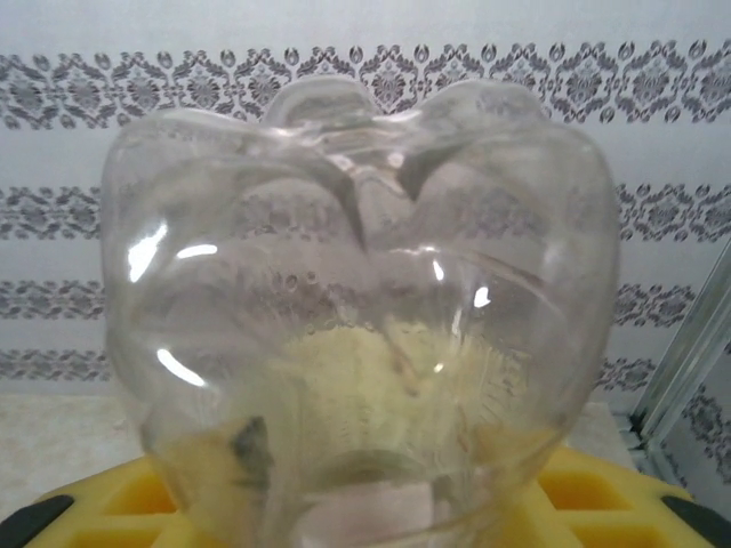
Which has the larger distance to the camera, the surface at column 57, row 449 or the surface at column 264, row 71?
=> The surface at column 57, row 449.
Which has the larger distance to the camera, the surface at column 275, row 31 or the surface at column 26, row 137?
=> The surface at column 26, row 137.
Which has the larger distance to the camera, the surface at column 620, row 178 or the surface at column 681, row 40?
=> The surface at column 620, row 178.
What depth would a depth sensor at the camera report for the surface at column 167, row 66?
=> About 42.1 cm.
